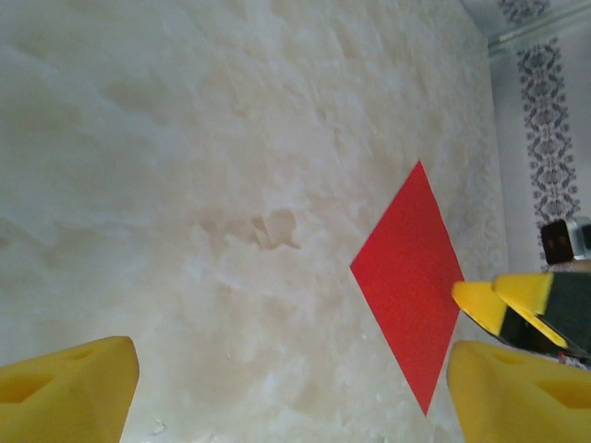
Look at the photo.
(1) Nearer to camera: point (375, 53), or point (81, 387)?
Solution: point (81, 387)
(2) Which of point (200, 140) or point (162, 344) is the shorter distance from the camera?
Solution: point (162, 344)
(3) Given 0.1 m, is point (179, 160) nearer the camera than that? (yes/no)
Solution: no
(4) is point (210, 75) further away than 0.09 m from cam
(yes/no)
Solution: yes
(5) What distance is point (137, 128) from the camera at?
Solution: around 0.178 m
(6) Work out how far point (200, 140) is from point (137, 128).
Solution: around 0.036 m
